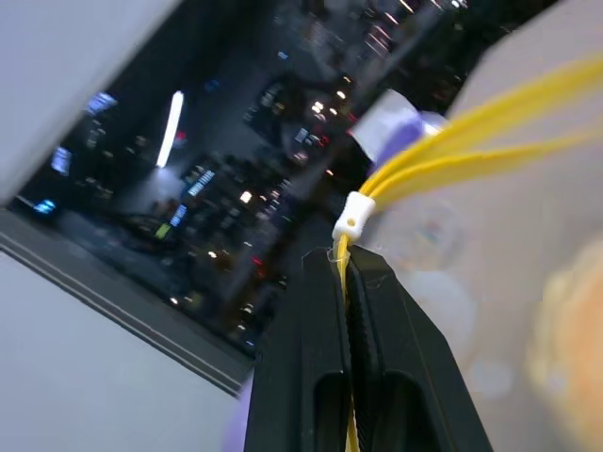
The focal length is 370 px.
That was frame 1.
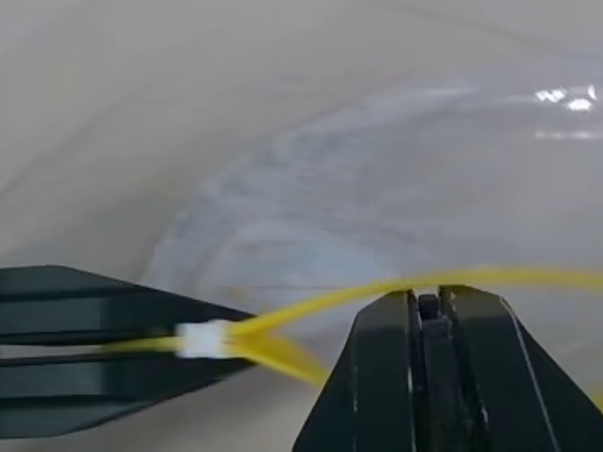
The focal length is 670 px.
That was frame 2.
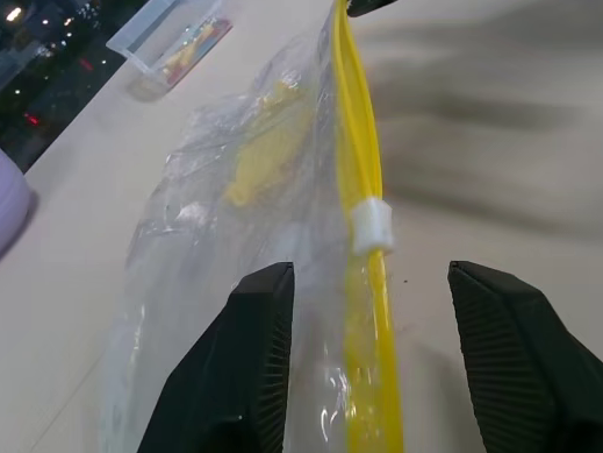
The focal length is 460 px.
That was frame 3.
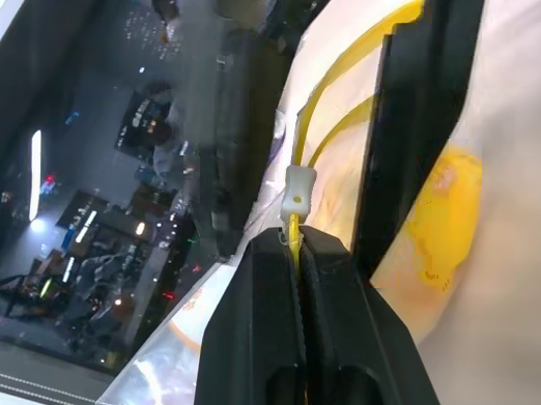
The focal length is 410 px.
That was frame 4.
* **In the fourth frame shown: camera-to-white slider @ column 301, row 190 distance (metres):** 0.102
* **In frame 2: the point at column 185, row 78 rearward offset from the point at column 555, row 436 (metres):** 0.268
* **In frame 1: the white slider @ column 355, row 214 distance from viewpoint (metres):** 0.097
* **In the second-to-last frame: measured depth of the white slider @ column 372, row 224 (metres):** 0.109
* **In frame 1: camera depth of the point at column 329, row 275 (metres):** 0.079
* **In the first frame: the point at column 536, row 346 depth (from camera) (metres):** 0.228
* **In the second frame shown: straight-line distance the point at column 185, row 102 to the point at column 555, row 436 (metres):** 0.277
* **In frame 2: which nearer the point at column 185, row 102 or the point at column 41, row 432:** point at column 41, row 432
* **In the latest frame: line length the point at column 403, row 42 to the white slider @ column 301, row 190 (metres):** 0.039
